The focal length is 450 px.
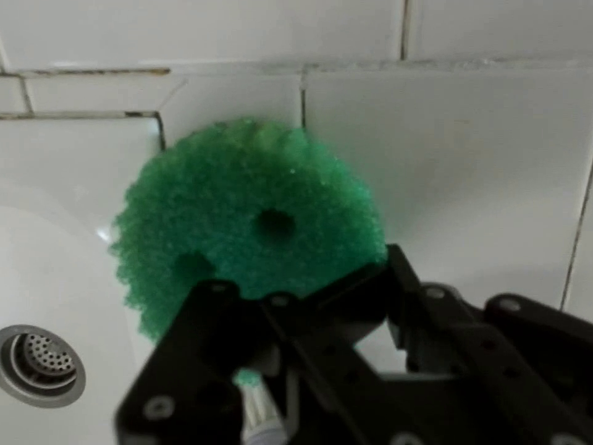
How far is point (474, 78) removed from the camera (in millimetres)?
166

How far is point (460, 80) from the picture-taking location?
6.53 inches

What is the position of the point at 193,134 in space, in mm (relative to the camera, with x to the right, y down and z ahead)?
(-39, -33, 171)

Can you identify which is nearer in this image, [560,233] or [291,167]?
[291,167]

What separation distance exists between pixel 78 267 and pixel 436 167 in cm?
38.1

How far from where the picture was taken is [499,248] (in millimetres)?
189

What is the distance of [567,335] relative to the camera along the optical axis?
0.107 m

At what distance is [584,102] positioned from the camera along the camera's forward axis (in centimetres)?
16.5

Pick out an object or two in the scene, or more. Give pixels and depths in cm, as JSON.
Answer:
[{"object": "white-tiled counter", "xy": [456, 179], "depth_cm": 18.0}, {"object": "round green sponge", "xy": [246, 198], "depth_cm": 15.5}]

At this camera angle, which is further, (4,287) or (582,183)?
(4,287)

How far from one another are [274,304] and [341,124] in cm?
8.5

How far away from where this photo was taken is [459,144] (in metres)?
0.174

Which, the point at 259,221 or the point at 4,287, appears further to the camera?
the point at 4,287

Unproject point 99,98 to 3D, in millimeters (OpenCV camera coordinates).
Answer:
(-78, -49, 181)

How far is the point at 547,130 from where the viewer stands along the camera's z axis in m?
0.170

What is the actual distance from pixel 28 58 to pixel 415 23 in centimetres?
14.7

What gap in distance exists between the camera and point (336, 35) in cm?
16.4

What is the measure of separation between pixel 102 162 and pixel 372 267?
0.121 m
